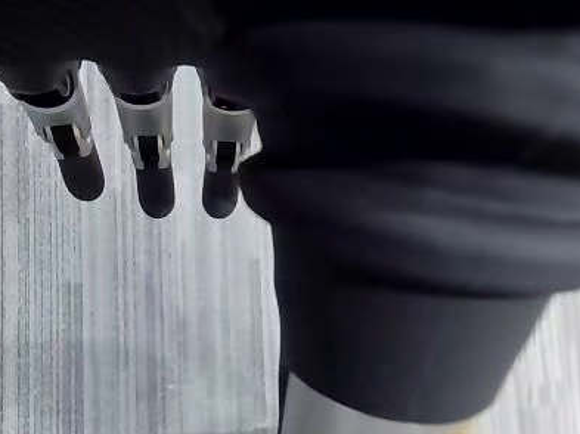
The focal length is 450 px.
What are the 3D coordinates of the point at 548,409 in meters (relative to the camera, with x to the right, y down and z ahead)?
(0.589, 0.445, 1.051)

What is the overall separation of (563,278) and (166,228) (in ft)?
1.888

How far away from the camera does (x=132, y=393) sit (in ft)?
1.731

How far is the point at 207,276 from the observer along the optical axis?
625 millimetres

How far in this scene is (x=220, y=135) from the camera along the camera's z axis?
13.7cm

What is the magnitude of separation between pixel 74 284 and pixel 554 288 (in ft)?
1.782

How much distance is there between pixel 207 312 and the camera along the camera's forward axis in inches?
24.17

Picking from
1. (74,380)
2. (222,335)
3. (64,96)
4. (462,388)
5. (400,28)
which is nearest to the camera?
(400,28)

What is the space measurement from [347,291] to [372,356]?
0.042 feet

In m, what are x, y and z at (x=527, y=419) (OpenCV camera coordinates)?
(0.518, 0.448, 0.997)

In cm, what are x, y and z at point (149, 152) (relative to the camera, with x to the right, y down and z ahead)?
(-5.2, -2.3, 16.4)

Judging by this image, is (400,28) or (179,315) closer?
(400,28)

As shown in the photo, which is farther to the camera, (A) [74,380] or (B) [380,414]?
(A) [74,380]

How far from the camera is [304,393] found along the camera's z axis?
0.281 ft

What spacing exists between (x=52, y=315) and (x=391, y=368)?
1.719ft

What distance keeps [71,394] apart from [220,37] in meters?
0.544

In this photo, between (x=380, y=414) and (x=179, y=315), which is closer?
(x=380, y=414)

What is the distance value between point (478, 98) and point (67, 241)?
0.554m

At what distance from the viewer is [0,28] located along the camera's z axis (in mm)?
75

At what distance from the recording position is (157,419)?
21.27 inches

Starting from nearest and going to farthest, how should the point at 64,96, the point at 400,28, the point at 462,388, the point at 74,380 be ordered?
the point at 400,28 → the point at 462,388 → the point at 64,96 → the point at 74,380

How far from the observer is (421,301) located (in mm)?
66

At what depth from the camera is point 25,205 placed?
1.641 feet
